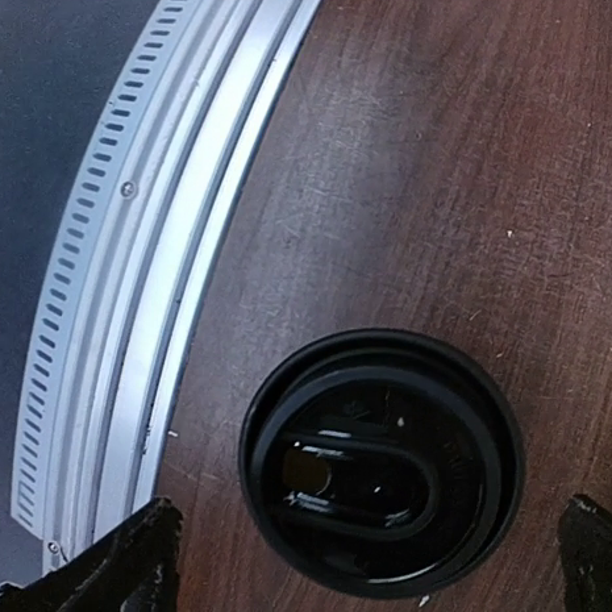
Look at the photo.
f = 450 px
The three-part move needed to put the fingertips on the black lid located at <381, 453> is 0.003 m right, 0.003 m up and 0.024 m forward.
